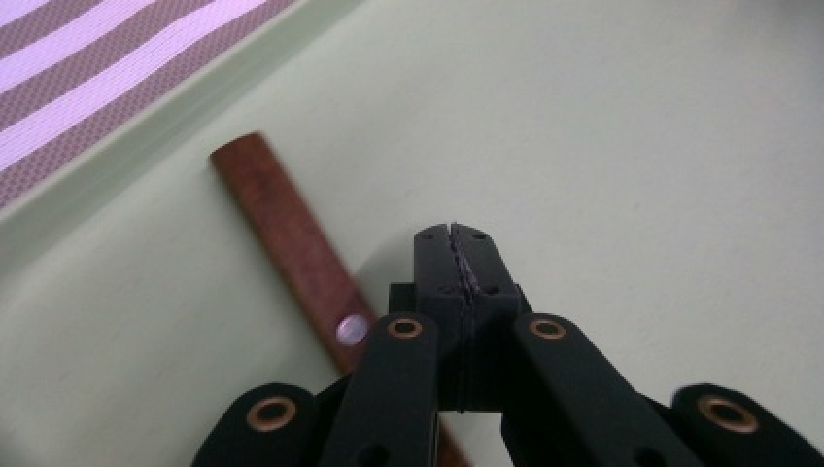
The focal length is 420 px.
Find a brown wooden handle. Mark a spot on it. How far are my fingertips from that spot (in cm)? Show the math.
Where the fingertips would meet: pixel (448, 261), depth: about 11.4 cm
Brown wooden handle: pixel (292, 234), depth: about 11.3 cm
Forward = object depth - fingertip depth = 11.3 - 11.4 = -0.1 cm
Right of the fingertips: about -4.2 cm
Down from the fingertips: about -0.7 cm
Straight-line distance = sqrt(forward^2 + right^2 + down^2) = sqrt((-0.1)^2 + (-4.2)^2 + (-0.7)^2) = 4.3 cm
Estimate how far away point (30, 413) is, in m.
0.090
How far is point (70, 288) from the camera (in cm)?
10.1
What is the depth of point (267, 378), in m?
0.100
